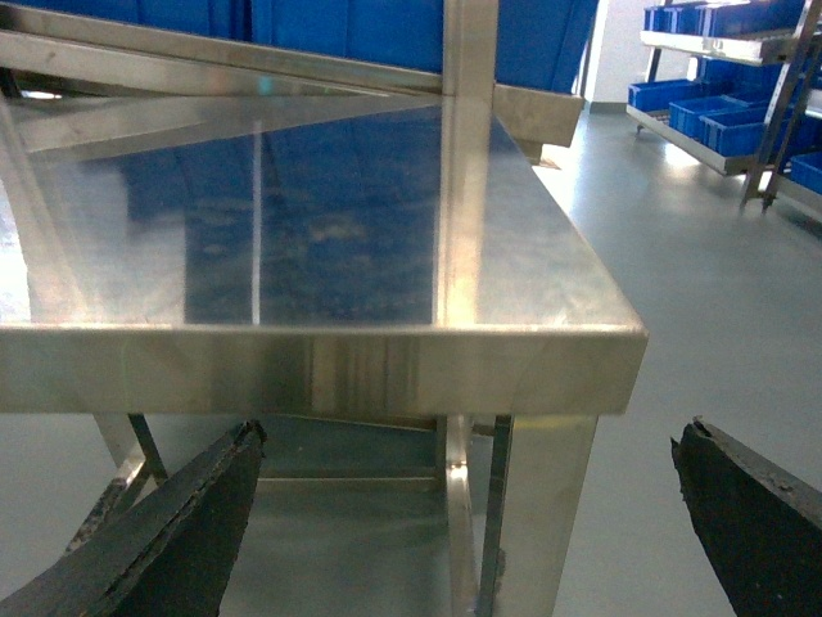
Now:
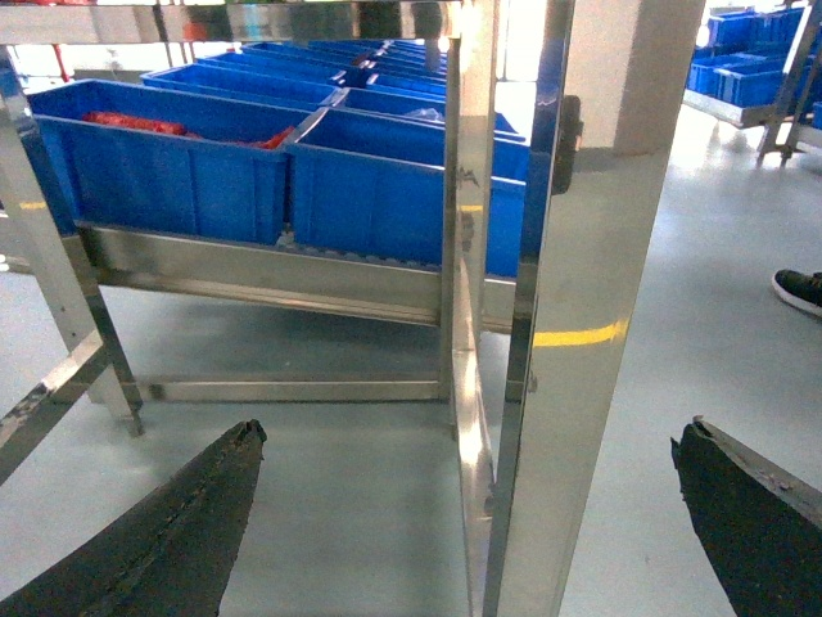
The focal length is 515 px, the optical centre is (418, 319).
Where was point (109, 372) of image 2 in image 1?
[150, 479]
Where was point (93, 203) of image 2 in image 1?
hidden
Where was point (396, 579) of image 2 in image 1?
out of view
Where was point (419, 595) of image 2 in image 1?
out of view
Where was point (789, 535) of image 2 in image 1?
on the gripper
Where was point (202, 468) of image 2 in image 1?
on the gripper
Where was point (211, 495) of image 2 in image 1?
on the gripper
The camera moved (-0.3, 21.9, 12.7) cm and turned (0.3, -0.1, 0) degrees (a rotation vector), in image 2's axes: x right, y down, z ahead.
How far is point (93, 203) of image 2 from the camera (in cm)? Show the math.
Match in image 1: hidden, so can't triangulate
Depth by eye ~ 85.1 cm
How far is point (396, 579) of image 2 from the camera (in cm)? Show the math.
Match in image 1: out of view, so can't triangulate
Depth by eye ~ 68.5 cm
